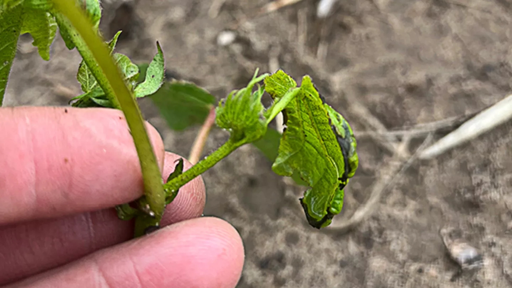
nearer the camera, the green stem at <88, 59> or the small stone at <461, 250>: green stem
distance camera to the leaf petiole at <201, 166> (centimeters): 10.8
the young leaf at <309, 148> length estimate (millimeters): 25
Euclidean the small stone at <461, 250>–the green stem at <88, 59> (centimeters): 9.3
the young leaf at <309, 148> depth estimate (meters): 0.117
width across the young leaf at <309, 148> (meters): 0.011
